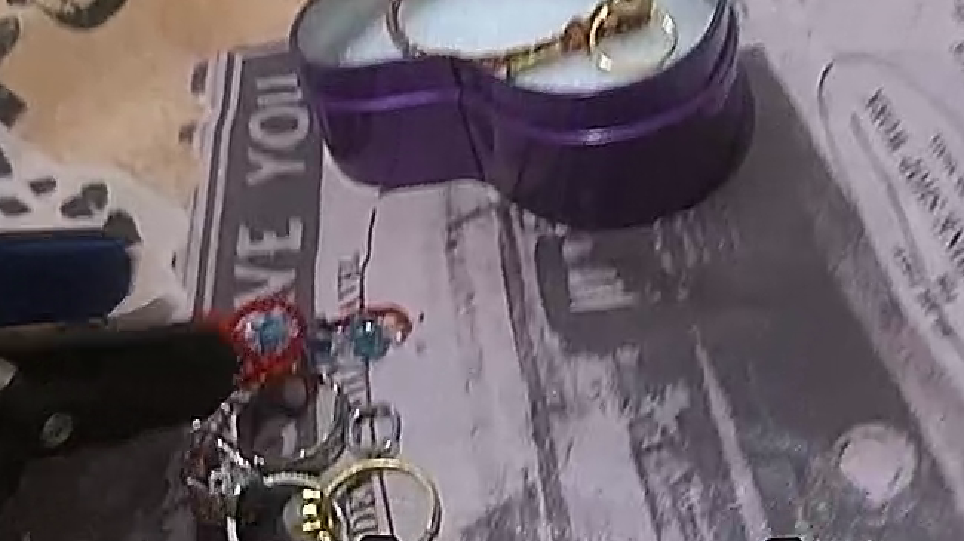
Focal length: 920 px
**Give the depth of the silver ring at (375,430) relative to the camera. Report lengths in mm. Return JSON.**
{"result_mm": 162}

